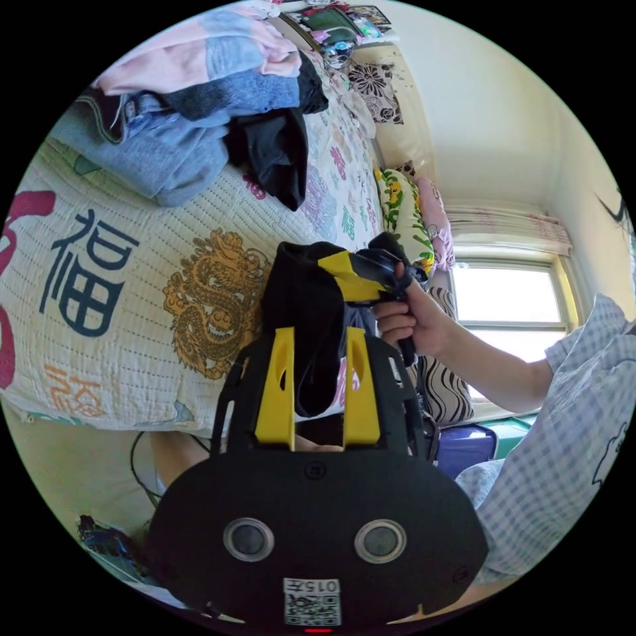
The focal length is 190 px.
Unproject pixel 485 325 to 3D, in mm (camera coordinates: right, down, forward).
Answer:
(1577, 17, 1353)

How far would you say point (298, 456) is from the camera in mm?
50

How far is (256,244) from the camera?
22.0 centimetres

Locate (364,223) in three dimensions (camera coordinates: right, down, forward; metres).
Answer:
(0.173, -0.385, 0.644)

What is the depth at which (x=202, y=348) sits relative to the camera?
15.4cm

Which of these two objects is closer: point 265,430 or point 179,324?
point 265,430

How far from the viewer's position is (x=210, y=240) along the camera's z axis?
0.161 meters

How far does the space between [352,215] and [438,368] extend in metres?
1.033

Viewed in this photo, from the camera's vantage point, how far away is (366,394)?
76 mm

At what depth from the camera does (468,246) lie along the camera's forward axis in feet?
4.729

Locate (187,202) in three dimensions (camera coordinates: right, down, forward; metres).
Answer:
(-0.129, -0.118, 0.129)

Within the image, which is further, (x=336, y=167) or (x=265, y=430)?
(x=336, y=167)

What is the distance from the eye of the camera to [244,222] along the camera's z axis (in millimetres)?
198

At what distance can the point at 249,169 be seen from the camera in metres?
0.185

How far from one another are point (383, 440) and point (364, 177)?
3.453 feet

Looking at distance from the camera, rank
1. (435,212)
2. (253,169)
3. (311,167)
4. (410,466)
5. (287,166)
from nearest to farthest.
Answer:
(410,466)
(253,169)
(287,166)
(311,167)
(435,212)

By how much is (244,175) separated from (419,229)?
1302 mm

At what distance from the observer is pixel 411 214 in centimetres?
109.3

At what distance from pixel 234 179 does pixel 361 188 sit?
67.3cm

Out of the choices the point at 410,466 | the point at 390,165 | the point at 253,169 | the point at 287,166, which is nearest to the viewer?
the point at 410,466

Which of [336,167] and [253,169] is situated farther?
[336,167]

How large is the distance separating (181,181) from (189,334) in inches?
5.29

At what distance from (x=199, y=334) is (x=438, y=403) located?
4.202 feet
